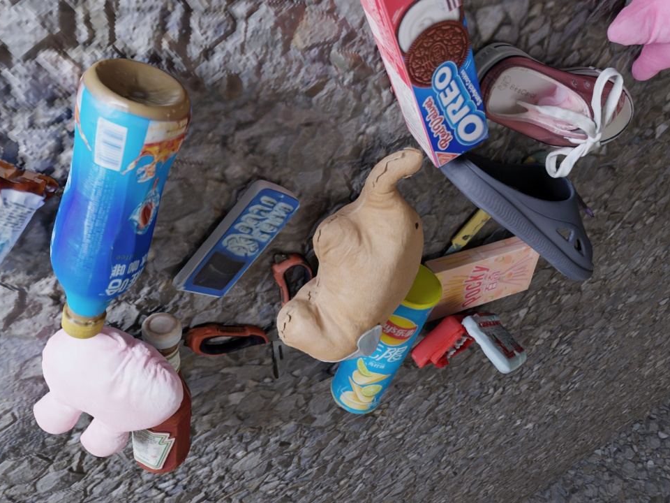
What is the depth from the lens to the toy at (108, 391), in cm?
55.8
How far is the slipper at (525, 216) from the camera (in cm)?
66.1
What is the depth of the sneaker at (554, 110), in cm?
60.7
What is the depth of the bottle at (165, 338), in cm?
63.0
